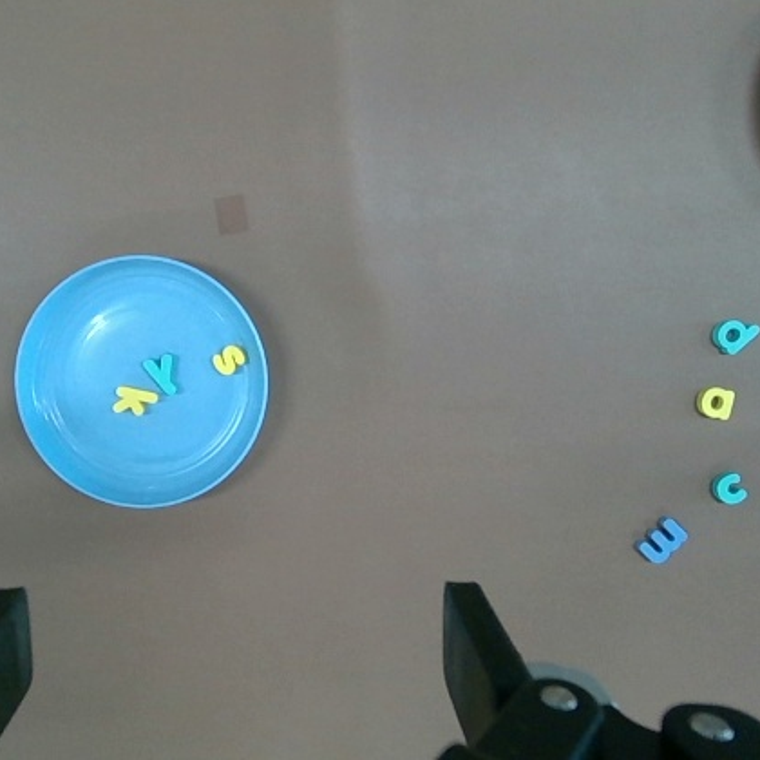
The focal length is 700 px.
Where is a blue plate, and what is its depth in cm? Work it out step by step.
Position in the image: (127, 312)
Endpoints: (52, 292), (232, 471)
Size in the image = √((232 - 52)² + (471 - 292)²) = 254 px
True size ≈ 19.8 cm
Distance = focal length × true size / size in the image = 700 × 19.8 / 254 = 54.6 cm
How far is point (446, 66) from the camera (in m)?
0.552
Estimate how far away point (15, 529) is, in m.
0.581
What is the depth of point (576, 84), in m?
0.551
